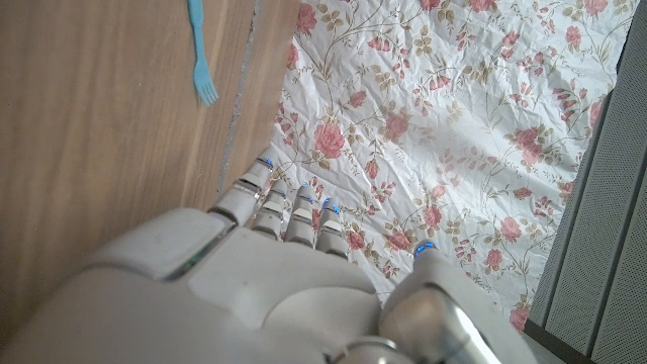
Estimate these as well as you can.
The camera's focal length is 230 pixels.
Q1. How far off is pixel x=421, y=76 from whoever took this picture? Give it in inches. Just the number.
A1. 22.1

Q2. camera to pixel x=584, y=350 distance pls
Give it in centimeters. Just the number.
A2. 102.8

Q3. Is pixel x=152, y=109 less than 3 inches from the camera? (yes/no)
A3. No

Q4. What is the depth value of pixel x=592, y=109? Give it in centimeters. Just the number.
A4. 57.4

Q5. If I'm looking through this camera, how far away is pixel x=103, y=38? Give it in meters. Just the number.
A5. 0.109

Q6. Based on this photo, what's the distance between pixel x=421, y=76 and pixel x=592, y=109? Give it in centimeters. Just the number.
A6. 44.7

